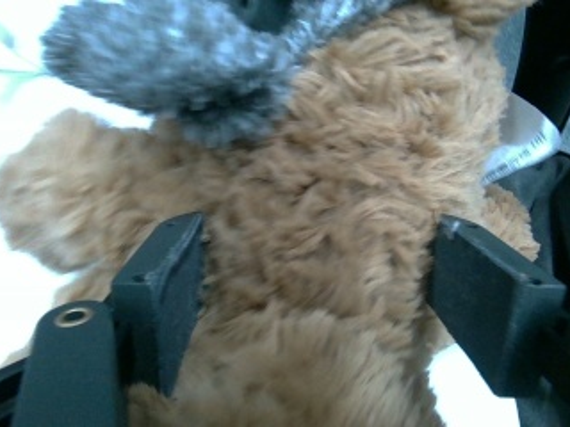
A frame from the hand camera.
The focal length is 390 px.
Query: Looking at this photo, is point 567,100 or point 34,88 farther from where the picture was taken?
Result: Point 567,100 is the farther one.
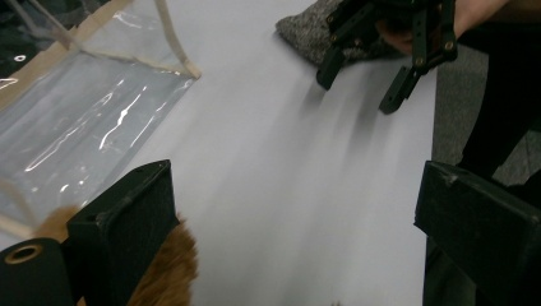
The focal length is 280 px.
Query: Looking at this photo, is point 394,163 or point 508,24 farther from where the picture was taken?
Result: Point 508,24 is the farther one.
